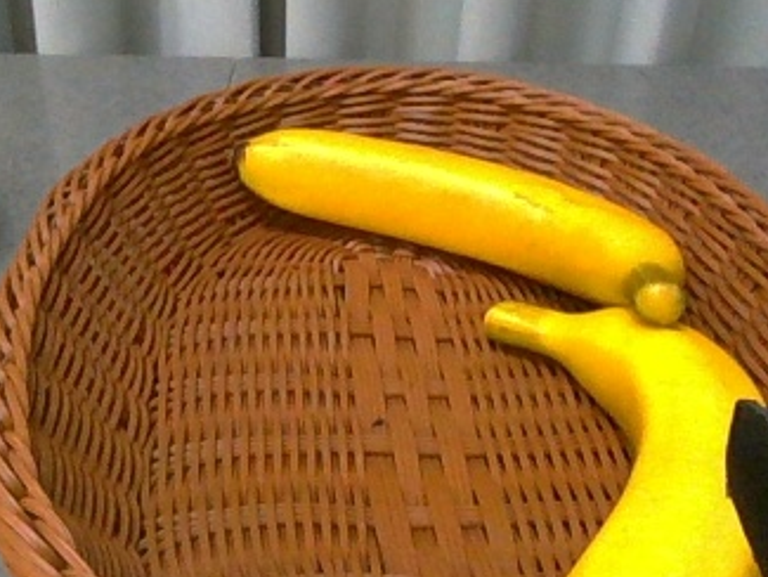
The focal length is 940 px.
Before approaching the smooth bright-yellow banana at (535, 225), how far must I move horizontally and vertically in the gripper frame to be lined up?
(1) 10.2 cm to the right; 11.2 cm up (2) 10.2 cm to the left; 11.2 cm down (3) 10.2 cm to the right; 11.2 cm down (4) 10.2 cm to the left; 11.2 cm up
3
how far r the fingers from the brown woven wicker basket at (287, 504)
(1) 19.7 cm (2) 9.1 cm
1
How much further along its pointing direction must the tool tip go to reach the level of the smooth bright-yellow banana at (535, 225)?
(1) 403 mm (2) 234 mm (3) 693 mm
2
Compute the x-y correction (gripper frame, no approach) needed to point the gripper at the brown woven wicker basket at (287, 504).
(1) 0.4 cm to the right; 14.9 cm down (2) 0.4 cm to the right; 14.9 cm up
1
